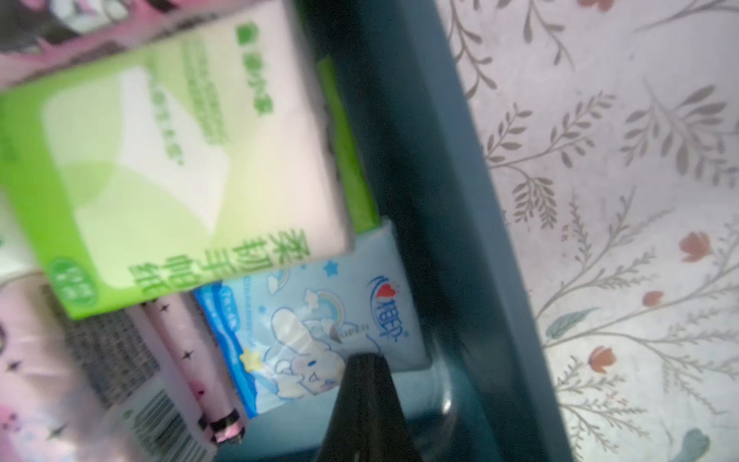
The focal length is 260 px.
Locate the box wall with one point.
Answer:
[419, 160]

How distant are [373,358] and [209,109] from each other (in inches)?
3.25

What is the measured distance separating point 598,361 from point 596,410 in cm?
2.2

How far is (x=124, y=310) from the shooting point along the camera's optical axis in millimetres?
76

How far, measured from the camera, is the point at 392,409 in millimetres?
68

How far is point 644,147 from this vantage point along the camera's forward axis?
102 millimetres

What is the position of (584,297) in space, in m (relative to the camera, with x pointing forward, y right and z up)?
(0.111, 0.094, -0.028)

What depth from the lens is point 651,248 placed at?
107 mm

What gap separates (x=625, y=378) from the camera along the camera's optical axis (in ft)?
0.375

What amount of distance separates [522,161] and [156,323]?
145mm

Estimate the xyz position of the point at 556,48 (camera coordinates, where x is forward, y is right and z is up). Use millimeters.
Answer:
(100, 74, 64)

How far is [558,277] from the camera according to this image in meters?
0.111

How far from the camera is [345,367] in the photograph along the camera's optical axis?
9.0 centimetres

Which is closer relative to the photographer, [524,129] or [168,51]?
[168,51]

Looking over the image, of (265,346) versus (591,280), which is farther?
(591,280)

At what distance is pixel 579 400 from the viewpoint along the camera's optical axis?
0.117 meters

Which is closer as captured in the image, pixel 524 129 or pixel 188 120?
pixel 188 120

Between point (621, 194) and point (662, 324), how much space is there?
56 mm

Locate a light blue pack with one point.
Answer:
(312, 319)
